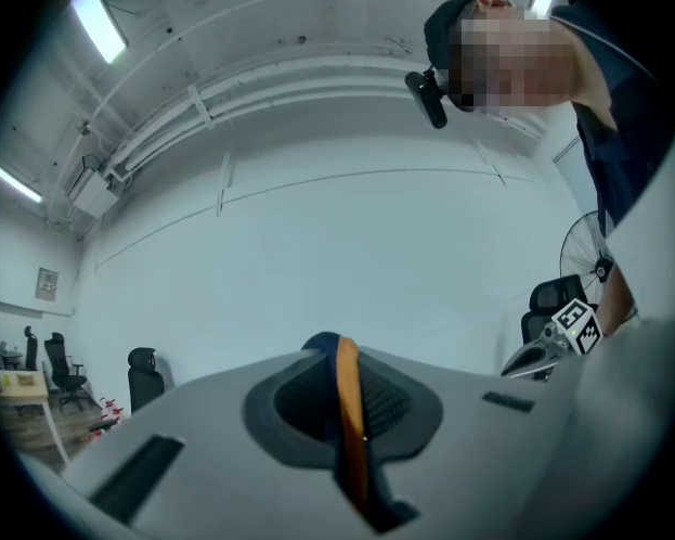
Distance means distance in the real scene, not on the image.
Q: What is the distance between pixel <287, 135> and pixel <330, 171>, measured point to point? Roughly is fine.
A: 658 millimetres
Q: How distant is pixel <228, 239> from pixel <291, 228>? Roughly is fine.
A: 436 millimetres
Q: please estimate depth for pixel <329, 168>
Roughly is fine.
A: 1021 millimetres
Q: am i right that pixel <287, 135> is further from camera than pixel <228, 239>
A: yes
